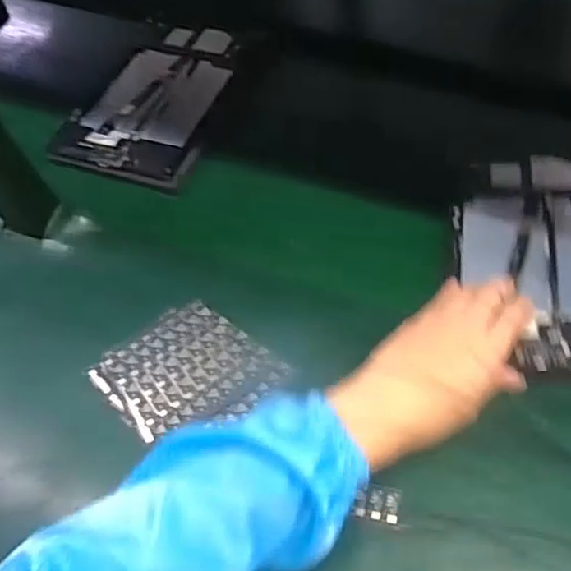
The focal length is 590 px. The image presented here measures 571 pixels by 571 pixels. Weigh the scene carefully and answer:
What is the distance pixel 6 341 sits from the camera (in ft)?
2.008

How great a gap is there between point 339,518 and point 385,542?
0.078 m

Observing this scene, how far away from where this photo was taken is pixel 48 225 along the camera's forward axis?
64.2cm

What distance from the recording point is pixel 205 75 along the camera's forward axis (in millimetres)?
744

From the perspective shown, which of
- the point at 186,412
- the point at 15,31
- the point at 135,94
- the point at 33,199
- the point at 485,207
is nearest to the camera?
the point at 186,412

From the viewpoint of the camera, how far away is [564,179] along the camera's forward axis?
54.0 centimetres

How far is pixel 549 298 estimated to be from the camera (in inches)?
18.01

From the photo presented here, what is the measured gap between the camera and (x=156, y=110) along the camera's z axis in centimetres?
72.0

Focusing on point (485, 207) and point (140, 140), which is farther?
point (140, 140)

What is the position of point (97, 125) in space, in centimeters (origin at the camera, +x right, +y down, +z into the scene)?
(-19.2, -16.3, 72.8)

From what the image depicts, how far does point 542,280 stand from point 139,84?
518mm

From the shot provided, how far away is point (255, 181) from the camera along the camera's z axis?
0.669 meters

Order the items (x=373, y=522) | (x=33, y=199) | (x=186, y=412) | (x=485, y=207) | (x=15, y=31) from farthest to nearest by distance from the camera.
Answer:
(x=15, y=31)
(x=33, y=199)
(x=485, y=207)
(x=186, y=412)
(x=373, y=522)

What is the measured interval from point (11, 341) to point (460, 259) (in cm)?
42.3

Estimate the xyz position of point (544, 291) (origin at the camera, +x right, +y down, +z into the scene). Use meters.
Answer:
(0.211, 0.004, 0.463)

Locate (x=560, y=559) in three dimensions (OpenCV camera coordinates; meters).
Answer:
(0.188, 0.187, 0.359)

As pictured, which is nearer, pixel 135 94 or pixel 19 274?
pixel 19 274

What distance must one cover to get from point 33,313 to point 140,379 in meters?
0.167

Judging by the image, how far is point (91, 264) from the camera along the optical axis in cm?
64.1

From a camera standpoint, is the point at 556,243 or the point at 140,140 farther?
the point at 140,140

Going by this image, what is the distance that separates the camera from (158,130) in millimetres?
699

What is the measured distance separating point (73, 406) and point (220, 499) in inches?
12.16

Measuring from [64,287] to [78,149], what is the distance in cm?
15.3
